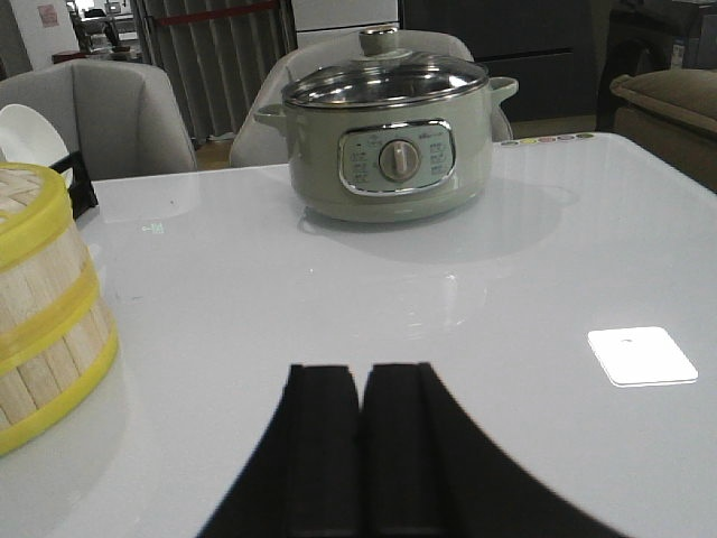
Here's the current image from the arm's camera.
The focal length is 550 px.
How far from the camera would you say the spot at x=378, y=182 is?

56.7 centimeters.

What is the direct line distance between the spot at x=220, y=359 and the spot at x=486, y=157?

36.8 centimeters.

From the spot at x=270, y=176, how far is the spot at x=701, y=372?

62.4 centimeters.

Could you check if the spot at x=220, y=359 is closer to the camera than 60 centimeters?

Yes.

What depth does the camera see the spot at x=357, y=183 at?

57.3 centimeters.

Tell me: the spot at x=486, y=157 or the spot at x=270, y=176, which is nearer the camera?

The spot at x=486, y=157.

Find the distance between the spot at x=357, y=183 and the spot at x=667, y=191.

36.2 centimeters.

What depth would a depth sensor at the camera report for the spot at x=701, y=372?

36.8 centimeters.

